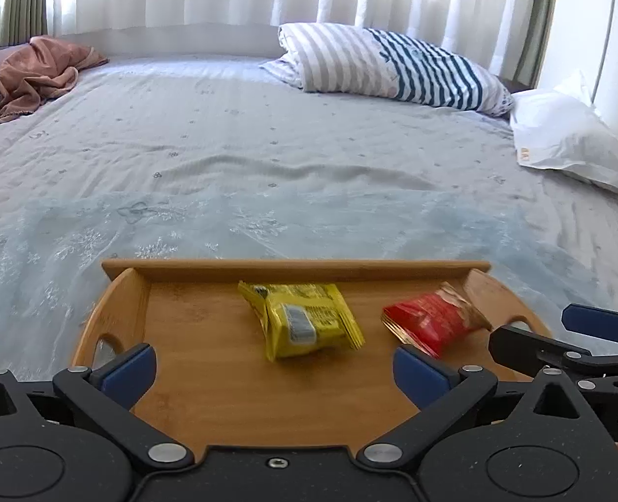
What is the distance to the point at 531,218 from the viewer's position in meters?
0.552

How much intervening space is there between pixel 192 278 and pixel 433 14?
5.331ft

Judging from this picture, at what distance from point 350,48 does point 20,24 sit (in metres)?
1.217

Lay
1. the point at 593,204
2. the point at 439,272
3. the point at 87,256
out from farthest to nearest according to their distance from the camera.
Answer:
the point at 593,204 → the point at 439,272 → the point at 87,256

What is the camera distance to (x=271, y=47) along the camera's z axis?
4.368 ft

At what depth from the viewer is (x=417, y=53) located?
1137mm

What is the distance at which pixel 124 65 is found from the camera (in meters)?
1.072

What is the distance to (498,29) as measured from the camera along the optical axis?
4.448 ft

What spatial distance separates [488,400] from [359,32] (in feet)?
4.269

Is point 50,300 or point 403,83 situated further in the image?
point 403,83

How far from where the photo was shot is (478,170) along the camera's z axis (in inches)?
27.15

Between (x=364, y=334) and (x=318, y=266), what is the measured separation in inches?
2.76

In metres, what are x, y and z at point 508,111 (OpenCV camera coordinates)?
(0.794, -0.545, 1.221)

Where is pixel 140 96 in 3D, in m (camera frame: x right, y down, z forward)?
(-0.391, -0.370, 0.750)

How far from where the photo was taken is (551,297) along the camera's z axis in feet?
1.159

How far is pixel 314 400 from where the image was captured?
225mm

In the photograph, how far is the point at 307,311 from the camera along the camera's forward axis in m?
0.257

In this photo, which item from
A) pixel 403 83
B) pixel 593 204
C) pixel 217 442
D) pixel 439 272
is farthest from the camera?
pixel 403 83

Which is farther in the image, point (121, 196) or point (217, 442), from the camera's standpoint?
point (121, 196)

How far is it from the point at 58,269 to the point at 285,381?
0.216 metres

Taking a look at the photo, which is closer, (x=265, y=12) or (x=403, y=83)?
(x=403, y=83)

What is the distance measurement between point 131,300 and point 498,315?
31.3cm

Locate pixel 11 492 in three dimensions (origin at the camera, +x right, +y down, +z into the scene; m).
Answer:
(-0.047, 0.040, 0.035)
